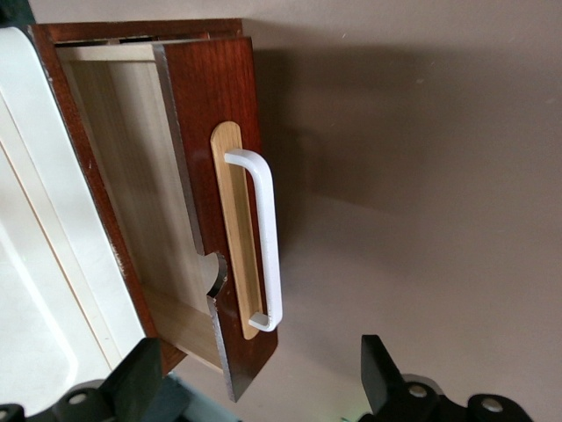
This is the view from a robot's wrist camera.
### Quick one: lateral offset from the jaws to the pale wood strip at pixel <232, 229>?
left by 2.7 cm

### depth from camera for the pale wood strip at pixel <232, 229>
26.7 cm

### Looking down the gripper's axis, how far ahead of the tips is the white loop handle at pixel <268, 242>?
10.6 cm

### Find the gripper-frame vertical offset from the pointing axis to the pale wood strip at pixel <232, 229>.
up by 2.5 cm

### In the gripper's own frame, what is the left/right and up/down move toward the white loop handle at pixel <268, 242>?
right by 0.1 cm, up by 1.5 cm

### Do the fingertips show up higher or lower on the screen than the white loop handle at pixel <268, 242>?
lower

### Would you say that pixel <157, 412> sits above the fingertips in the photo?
no

